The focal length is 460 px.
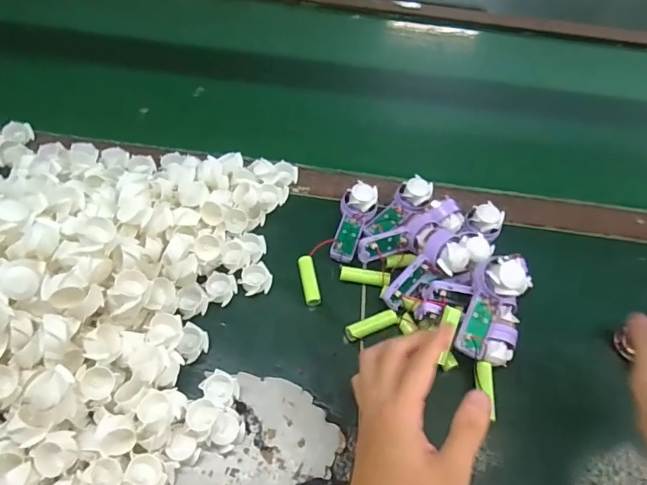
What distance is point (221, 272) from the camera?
17.22 inches

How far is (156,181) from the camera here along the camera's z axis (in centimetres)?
43.6

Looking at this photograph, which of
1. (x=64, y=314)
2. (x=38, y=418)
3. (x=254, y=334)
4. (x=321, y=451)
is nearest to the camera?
(x=38, y=418)

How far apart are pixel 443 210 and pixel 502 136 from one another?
363mm

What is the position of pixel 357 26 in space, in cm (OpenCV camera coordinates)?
(5.6, -36.4, 77.8)

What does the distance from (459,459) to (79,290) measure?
0.29m

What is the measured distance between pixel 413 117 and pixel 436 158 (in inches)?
3.17

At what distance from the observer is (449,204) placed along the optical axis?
0.49 m

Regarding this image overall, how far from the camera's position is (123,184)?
0.41 metres

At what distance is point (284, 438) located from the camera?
37.9 cm

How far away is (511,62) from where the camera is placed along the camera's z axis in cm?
75.4

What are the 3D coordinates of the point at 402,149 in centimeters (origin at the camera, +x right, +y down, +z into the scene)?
(13.4, -15.9, 79.4)

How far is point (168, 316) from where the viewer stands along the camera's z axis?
0.38m

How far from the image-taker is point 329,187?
0.54 metres

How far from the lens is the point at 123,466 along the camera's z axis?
329 mm

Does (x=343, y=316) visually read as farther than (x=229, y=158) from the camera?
No

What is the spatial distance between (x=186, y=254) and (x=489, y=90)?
0.58 metres

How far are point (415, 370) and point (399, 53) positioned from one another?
0.59 metres

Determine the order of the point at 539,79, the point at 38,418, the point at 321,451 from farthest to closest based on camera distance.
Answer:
the point at 539,79 → the point at 321,451 → the point at 38,418

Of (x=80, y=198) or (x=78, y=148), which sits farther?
(x=78, y=148)

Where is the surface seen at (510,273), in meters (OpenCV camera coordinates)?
(0.158, 0.026, 0.400)

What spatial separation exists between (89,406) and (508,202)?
1.577 feet

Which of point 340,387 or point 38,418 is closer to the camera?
point 38,418
